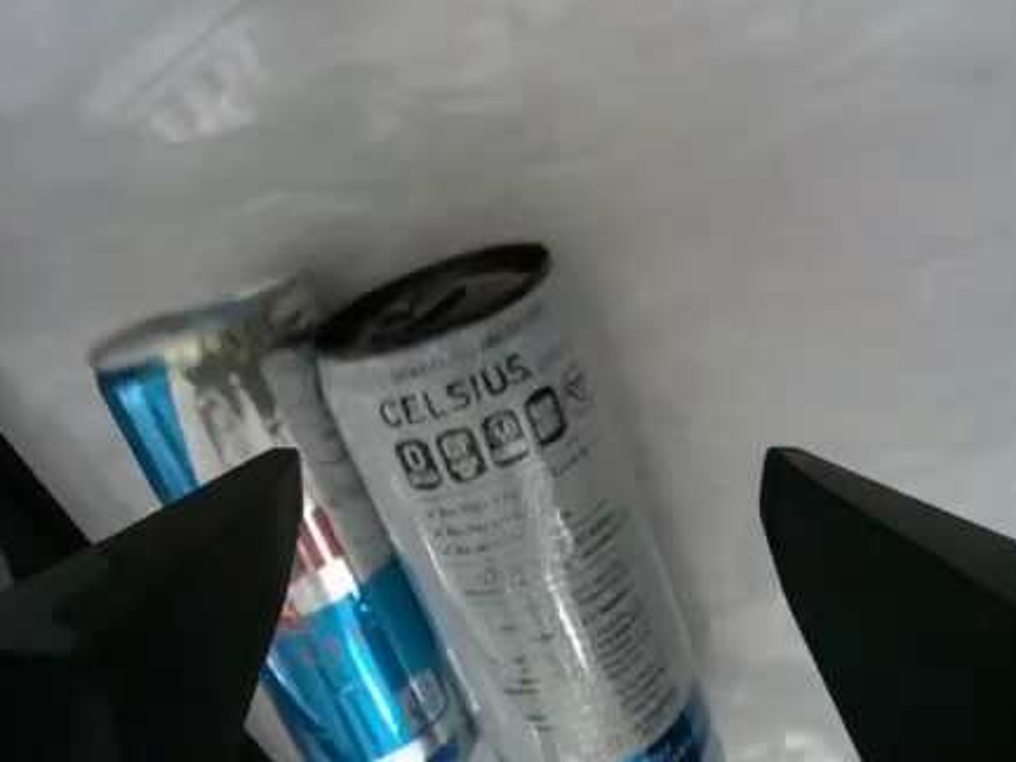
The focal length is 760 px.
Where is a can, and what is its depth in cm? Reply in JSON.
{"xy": [464, 396], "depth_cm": 13.8}
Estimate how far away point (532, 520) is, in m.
0.147
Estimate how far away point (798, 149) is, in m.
0.161
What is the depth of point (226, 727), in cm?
8.2
